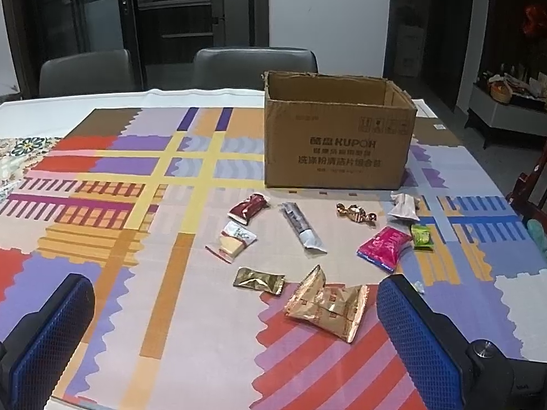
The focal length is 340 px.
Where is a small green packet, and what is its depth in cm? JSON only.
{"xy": [421, 236], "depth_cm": 43.0}
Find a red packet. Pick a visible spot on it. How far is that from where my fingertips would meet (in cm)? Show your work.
Where the fingertips would meet: pixel (234, 269), depth ≈ 13.1 cm
Red packet: pixel (248, 206), depth ≈ 50.0 cm
Forward = object depth − fingertip depth = 50.0 − 13.1 = 36.9 cm
Right of the fingertips ≈ 1.9 cm
Down from the fingertips ≈ 0.3 cm
Straight-line distance = √(forward² + right² + down²) = √(36.9² + 1.9² + 0.3²) = 37.0 cm
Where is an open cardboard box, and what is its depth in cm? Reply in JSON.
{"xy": [336, 147], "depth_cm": 50.2}
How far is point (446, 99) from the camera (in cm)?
278.6
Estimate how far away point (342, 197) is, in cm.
53.3
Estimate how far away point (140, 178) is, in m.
0.600
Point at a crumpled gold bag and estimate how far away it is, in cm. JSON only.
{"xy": [328, 302], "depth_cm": 33.4}
